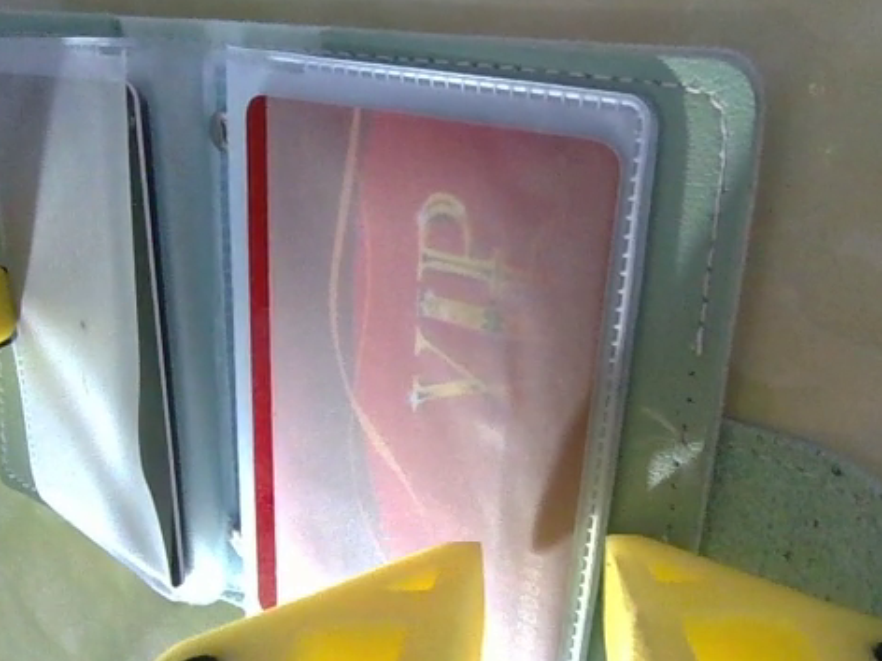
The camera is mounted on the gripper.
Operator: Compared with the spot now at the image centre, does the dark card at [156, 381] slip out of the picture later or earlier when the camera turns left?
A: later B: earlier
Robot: A
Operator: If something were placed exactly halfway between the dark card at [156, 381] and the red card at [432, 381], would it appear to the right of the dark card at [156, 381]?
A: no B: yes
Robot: B
